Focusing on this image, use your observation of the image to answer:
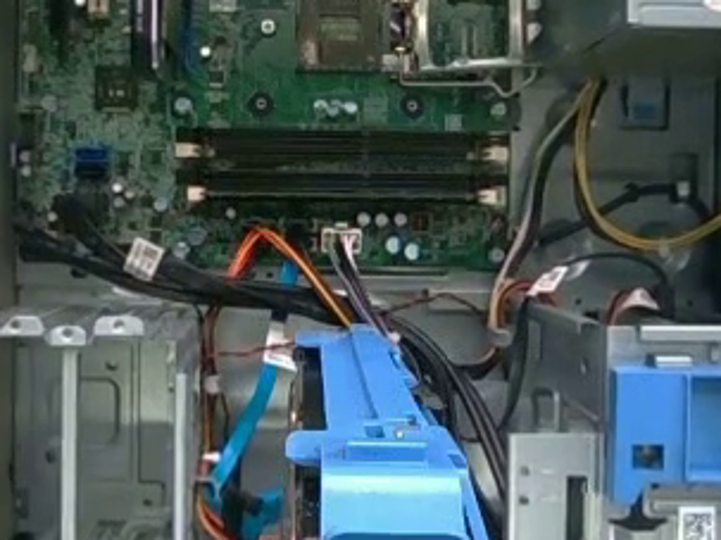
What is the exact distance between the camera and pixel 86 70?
454 millimetres

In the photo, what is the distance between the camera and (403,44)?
0.462 m

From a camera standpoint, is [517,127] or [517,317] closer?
[517,317]

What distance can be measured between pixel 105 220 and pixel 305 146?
104 mm

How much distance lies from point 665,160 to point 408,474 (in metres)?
0.403

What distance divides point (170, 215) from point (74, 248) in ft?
0.161

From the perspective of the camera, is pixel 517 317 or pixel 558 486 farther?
pixel 517 317

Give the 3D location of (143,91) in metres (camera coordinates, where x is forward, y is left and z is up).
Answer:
(0.457, 0.107, 0.088)

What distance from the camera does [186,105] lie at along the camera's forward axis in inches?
18.01

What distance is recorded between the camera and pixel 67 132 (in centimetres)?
45.4

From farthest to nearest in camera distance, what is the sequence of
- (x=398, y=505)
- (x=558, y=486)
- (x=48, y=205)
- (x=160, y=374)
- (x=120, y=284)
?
(x=160, y=374)
(x=48, y=205)
(x=120, y=284)
(x=558, y=486)
(x=398, y=505)

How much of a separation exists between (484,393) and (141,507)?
0.186 m

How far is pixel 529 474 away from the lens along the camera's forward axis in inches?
13.08

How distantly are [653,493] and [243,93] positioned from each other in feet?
0.854

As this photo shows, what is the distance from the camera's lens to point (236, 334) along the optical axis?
0.424m

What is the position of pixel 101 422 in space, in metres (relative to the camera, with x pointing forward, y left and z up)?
(0.480, 0.133, -0.078)

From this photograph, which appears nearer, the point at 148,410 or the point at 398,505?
the point at 398,505

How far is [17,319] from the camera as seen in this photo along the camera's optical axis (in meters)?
0.323

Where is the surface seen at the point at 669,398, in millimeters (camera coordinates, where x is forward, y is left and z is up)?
(328, -104, -43)

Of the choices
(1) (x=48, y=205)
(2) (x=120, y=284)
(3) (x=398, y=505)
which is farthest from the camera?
(1) (x=48, y=205)

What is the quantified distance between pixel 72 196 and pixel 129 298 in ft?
0.186

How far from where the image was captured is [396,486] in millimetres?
119

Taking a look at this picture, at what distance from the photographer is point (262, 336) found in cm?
42.5
